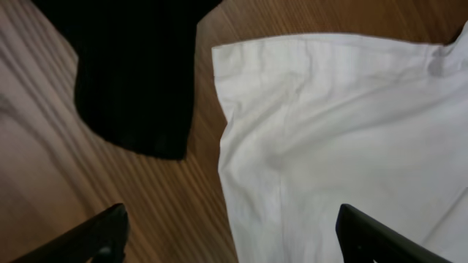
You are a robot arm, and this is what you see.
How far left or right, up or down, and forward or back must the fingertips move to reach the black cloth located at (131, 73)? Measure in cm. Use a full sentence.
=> Expressed in the hand's own frame, the displacement to the black cloth located at (131, 73) is 7.7cm to the left, 3.3cm up and 11.0cm forward.
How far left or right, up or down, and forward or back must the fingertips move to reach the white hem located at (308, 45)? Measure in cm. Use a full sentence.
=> Expressed in the hand's own frame, the displacement to the white hem located at (308, 45) is 6.9cm to the right, 4.8cm up and 16.0cm forward.
